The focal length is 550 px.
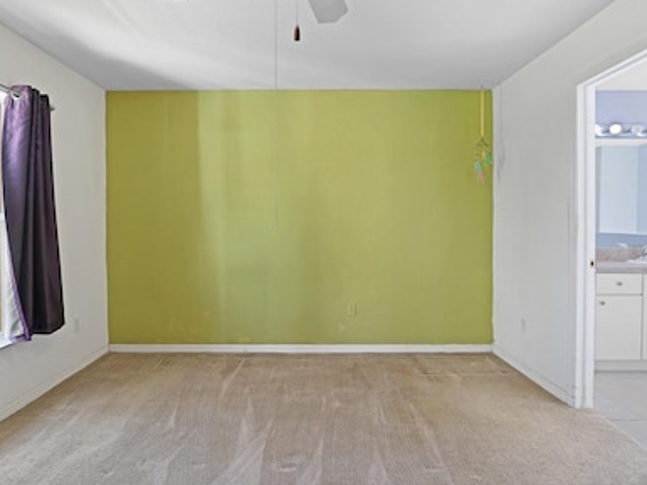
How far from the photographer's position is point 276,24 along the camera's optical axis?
3247 millimetres

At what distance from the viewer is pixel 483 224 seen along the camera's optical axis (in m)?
5.09

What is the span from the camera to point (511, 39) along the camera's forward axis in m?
3.61

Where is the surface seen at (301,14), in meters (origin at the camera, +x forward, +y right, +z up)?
(3.08, -0.13, 1.30)

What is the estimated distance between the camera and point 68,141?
4.25 metres

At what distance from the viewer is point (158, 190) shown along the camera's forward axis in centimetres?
501

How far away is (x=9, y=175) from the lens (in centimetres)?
332

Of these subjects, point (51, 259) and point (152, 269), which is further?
point (152, 269)

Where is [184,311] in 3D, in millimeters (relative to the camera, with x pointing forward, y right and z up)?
(5053, -1296, -635)

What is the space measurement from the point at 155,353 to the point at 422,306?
2491mm

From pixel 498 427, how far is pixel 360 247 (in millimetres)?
2166

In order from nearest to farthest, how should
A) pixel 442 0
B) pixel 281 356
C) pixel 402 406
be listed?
1. pixel 442 0
2. pixel 402 406
3. pixel 281 356

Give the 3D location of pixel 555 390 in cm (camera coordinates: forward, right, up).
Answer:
(388, 160, -102)

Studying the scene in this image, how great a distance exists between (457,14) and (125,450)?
3.03m

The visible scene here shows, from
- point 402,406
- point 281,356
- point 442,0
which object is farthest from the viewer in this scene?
point 281,356

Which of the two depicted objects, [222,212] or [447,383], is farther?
[222,212]

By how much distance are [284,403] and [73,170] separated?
2.51 meters

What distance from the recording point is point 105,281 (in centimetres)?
498

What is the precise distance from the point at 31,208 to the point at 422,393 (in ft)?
9.49

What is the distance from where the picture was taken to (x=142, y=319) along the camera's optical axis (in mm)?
5057

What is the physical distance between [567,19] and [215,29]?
210cm

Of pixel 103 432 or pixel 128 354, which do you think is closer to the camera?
pixel 103 432

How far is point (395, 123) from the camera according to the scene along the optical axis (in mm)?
5015
